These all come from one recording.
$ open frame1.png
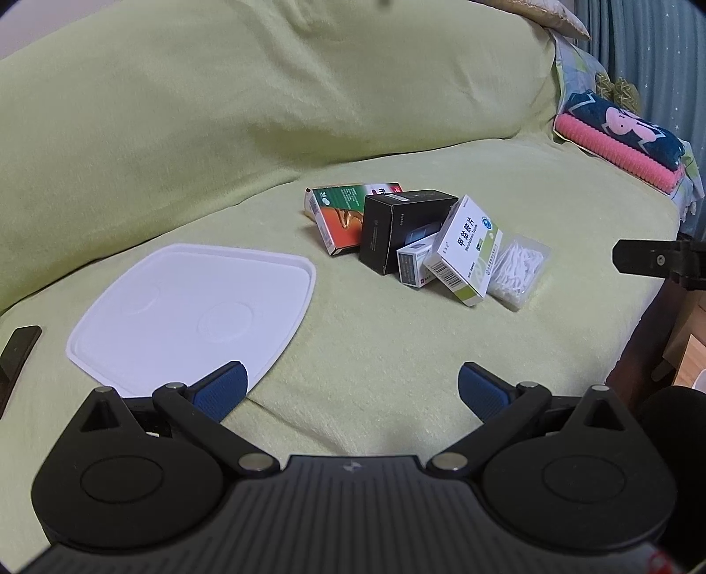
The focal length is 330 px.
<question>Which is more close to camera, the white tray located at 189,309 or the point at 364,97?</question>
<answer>The white tray located at 189,309</answer>
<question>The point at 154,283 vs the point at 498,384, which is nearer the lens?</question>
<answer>The point at 498,384</answer>
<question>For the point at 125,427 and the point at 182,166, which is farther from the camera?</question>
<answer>The point at 182,166</answer>
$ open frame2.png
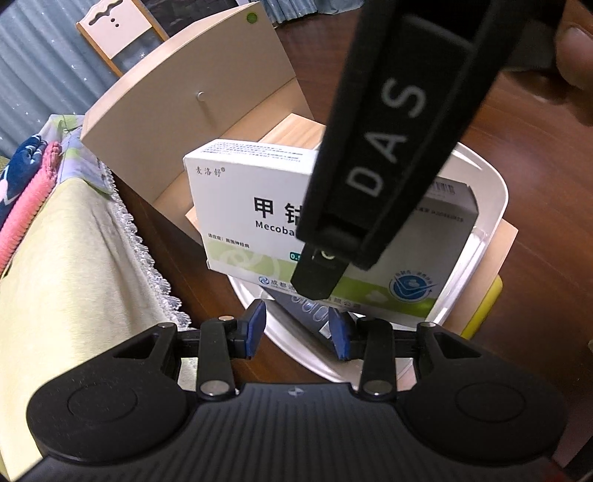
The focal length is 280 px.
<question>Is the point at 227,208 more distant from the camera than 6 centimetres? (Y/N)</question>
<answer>Y</answer>
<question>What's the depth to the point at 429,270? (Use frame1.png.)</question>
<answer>33.0 centimetres</answer>
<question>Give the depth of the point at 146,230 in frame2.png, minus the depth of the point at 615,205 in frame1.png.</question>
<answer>37.0 centimetres</answer>
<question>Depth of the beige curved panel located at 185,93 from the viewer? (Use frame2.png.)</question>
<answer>40.6 centimetres</answer>
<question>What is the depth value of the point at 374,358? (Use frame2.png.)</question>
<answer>7.4 centimetres</answer>
